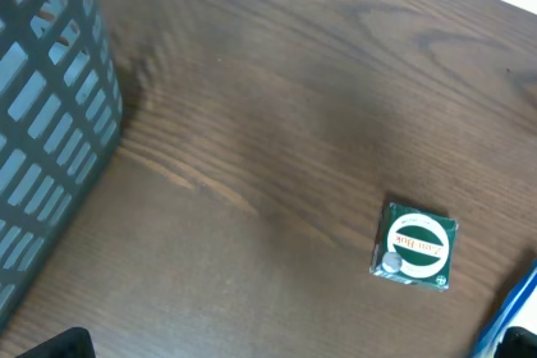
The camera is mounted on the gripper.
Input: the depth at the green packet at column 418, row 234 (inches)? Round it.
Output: 14 inches
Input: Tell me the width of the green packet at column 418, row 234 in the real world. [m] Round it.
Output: 0.06 meters
